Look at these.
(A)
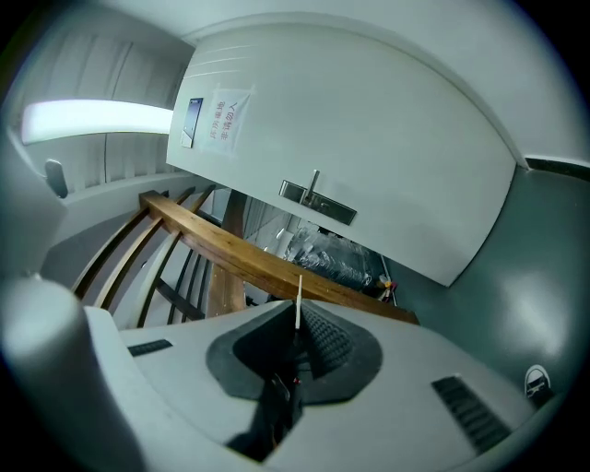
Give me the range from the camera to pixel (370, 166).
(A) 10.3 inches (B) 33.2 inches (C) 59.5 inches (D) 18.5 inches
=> (D)
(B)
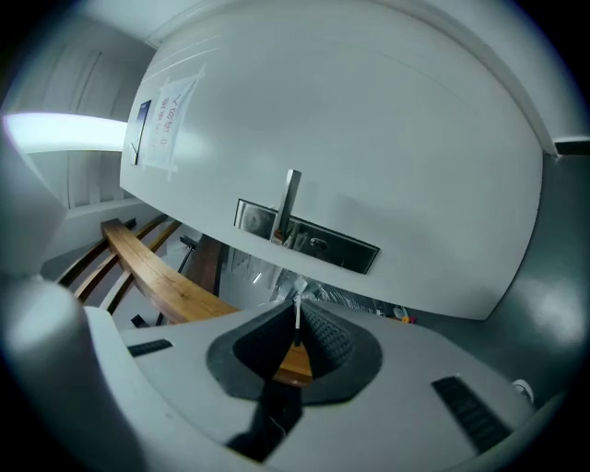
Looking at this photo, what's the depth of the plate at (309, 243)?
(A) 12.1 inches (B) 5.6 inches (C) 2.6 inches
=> (A)
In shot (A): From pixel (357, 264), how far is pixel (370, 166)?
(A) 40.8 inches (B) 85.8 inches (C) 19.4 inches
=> (A)
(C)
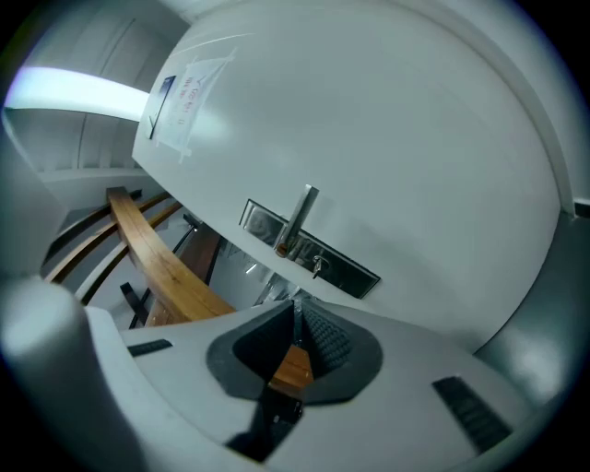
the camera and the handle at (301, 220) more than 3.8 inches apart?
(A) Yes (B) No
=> (A)
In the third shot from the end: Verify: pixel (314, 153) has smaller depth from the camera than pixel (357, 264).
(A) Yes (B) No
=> (A)
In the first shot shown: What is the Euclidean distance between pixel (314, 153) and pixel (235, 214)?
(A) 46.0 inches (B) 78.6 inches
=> (A)
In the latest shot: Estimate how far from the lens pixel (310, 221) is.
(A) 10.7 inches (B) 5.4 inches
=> (A)
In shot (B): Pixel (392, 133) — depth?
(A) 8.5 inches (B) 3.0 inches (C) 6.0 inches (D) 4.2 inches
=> (A)
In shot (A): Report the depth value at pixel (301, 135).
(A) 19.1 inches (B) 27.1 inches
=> (A)
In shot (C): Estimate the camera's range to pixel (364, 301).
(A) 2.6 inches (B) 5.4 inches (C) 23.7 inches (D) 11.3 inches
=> (D)
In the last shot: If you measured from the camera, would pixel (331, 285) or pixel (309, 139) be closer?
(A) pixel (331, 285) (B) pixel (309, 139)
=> (B)
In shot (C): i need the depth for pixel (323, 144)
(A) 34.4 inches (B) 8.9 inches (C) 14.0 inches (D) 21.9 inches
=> (B)
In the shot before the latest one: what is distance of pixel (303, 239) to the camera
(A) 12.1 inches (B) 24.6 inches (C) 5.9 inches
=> (A)
